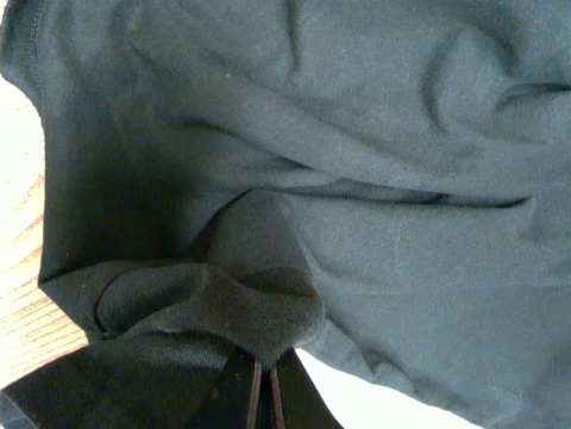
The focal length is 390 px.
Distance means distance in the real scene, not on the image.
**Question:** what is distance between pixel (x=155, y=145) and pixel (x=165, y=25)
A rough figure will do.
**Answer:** 6 cm

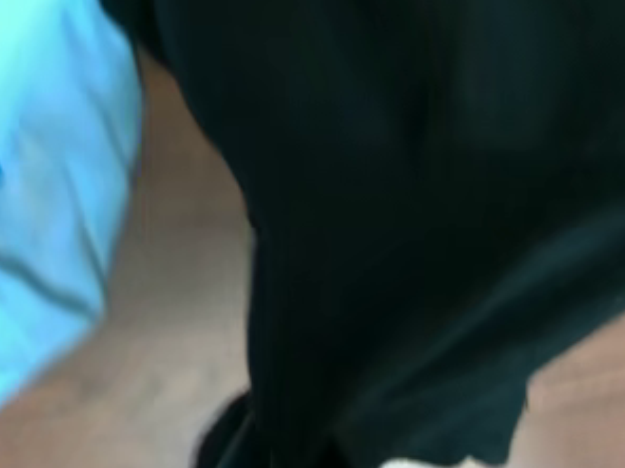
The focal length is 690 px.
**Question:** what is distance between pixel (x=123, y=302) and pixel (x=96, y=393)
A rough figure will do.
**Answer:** 6 cm

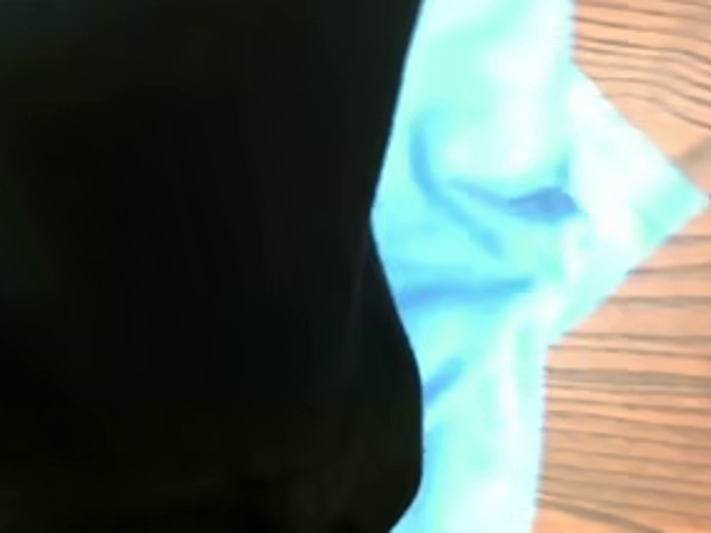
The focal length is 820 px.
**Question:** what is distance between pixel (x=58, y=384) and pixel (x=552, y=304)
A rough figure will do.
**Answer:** 15 cm

